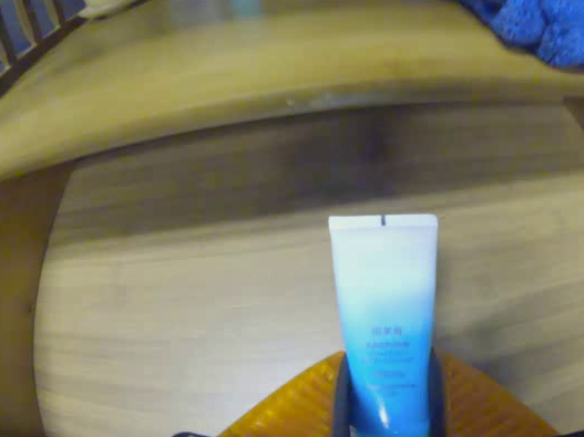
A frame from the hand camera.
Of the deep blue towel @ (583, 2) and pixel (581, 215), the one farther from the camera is pixel (581, 215).
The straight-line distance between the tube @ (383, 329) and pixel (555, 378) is 14.2 centimetres.
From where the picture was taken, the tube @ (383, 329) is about 11.4 centimetres away.
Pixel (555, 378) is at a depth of 15.2 centimetres.
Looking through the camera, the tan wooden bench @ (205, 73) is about 15.2 centimetres away.
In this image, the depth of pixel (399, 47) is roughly 14.2 centimetres.
